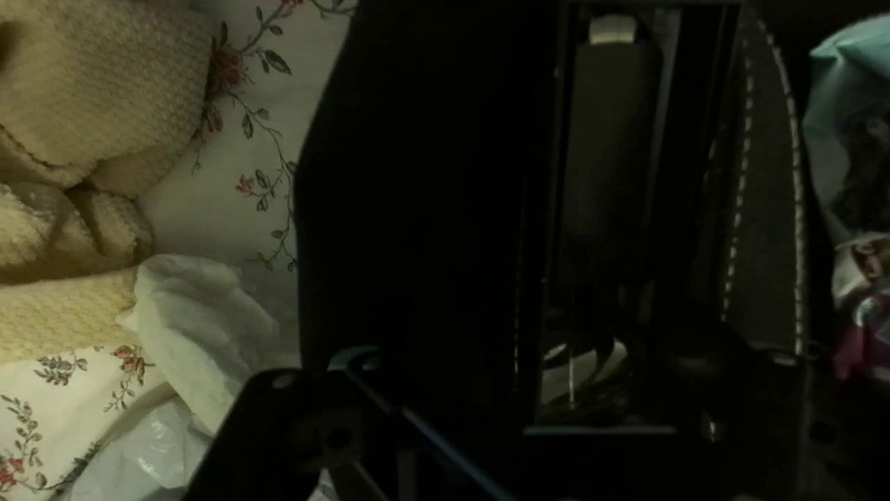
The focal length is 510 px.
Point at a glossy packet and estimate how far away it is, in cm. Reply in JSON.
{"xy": [844, 138], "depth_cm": 17.6}
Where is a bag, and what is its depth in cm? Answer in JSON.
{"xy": [410, 180], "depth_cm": 15.1}
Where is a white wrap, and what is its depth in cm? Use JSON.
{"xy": [199, 313], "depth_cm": 22.1}
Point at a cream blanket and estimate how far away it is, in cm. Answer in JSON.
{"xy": [118, 91], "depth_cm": 21.6}
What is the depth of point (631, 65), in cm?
14.7
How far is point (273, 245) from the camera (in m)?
0.276
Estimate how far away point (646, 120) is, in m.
0.157
